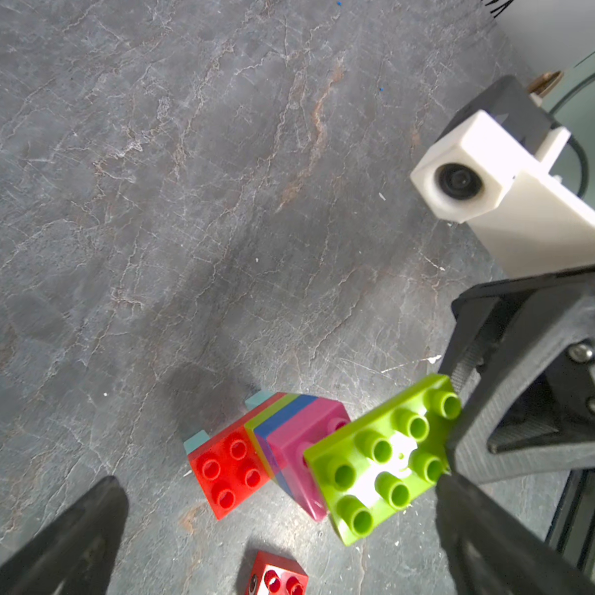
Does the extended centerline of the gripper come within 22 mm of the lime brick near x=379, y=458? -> No
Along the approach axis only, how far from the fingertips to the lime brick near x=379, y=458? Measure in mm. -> The approach depth from the fingertips to the lime brick near x=379, y=458 is about 19 mm.
